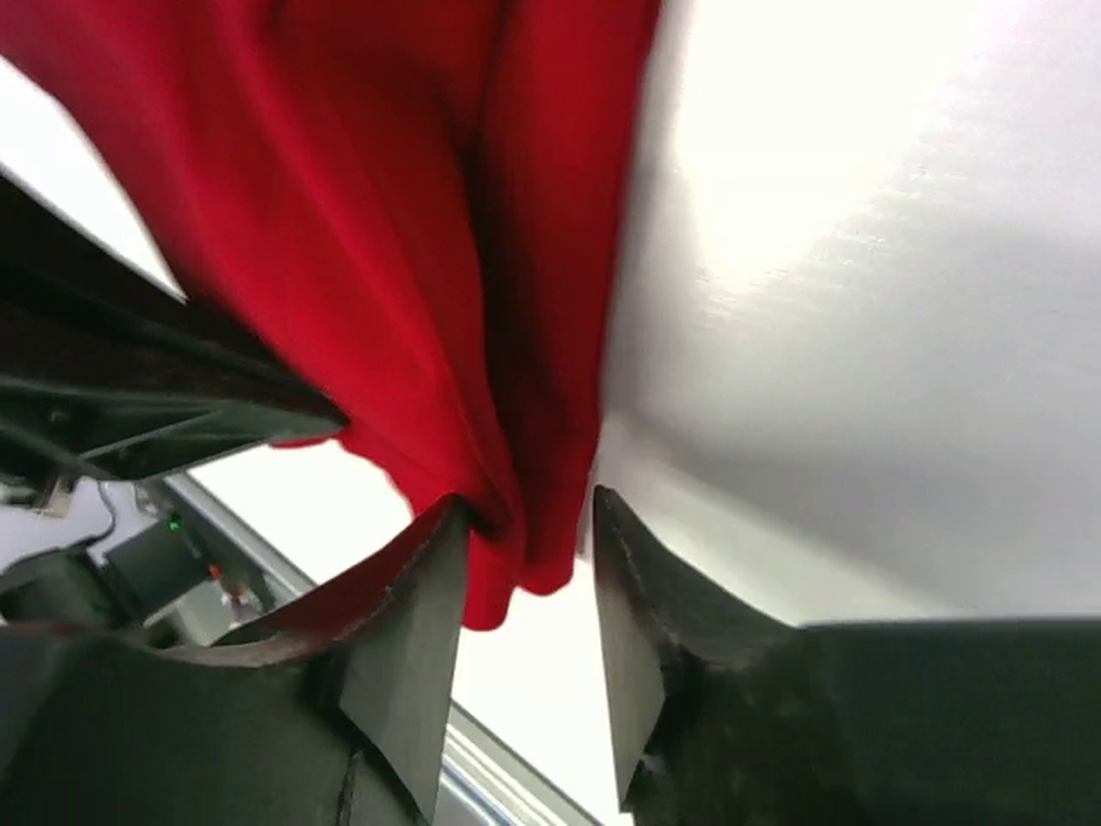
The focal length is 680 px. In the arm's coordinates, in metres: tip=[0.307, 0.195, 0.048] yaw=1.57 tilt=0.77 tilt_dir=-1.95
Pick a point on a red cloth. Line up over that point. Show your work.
Red cloth: pixel (384, 176)
Where the gripper would land: (582, 467)
Gap right in the picture ≈ -0.026 m
Gap up in the picture ≈ 0.068 m
Picture right, in the arm's axes = (cos(yaw), sin(yaw)) = (cos(1.57), sin(1.57)) = (0.001, 1.000)
Picture up, in the arm's axes = (-sin(yaw), cos(yaw)) = (-1.000, 0.001)
Move = gap right × picture right + gap up × picture up = -0.026 × (0.001, 1.000) + 0.068 × (-1.000, 0.001) = (-0.068, -0.026) m
Goal = tip + move = (0.307, 0.195) + (-0.068, -0.026) = (0.239, 0.169) m
Distance to move = √((-0.068)² + (-0.026)²) = 0.073 m
Lined up before the move (within 0.02 m)? 0.073 ≥ 0.02, so no
